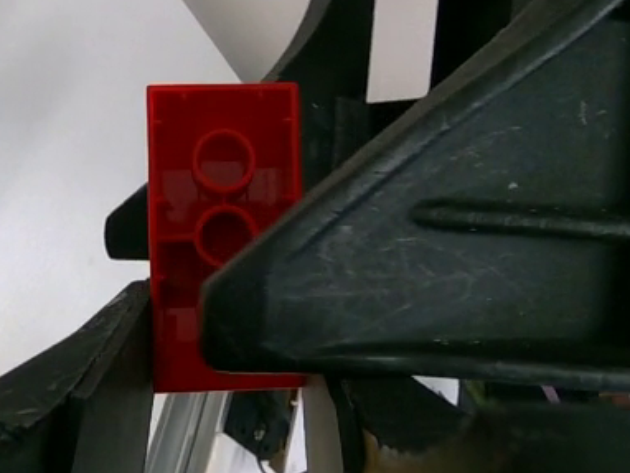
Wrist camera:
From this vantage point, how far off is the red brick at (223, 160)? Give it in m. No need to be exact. Approximately 0.13 meters.
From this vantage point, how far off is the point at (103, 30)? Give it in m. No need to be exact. Approximately 0.52 meters.
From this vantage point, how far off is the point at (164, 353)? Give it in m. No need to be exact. Approximately 0.13 meters.
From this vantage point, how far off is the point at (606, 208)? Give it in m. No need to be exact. Approximately 0.11 meters.
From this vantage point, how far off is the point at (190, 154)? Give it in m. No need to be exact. Approximately 0.13 meters.
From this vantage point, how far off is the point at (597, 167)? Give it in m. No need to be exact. Approximately 0.11 meters.
